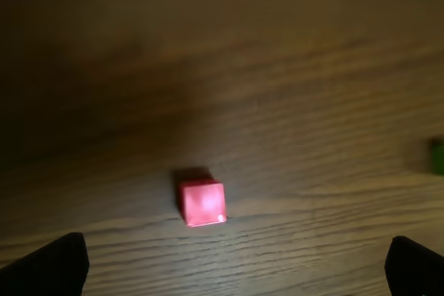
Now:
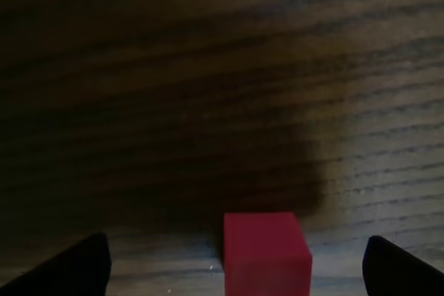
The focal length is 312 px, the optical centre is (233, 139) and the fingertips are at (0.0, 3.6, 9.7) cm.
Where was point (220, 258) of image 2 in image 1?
[179, 210]
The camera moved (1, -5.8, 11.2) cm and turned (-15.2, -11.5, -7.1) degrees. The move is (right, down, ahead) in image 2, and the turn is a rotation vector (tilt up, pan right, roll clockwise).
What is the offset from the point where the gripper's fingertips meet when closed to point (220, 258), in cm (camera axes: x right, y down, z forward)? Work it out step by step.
Match in image 1: (179, 210)
Lens distortion: small
Without the rotation = (179, 210) rotated by (15.2, 11.5, 7.1) degrees = (240, 122)
Shift in y = 122 - 258 = -136 px
Pixels from centre = 122 - 139 = -17 px
Depth = (focal length * move down - pixels from centre * move ahead) / shift = (312 * (-5.8) - (-17) * 11.2) / (-136) = (-1809.6 - (-190.4)) / (-136) = -1619.2 / (-136) = 11.9 cm
Right of the camera = (x - centre x) * depth / focal length = (220 - 233) * 11.9 / 312 = -0.5 cm
Down from the camera = (y - centre y) * depth / focal length = (258 - 139) * 11.9 / 312 = 4.5 cm
Offset = (right, down, depth) - fingertips = (-0.5, 4.5, 11.9) - (0.0, 3.6, 9.7) = (-0.5, 0.9, 2.2) cm
Is that point where the fingertips would close? no
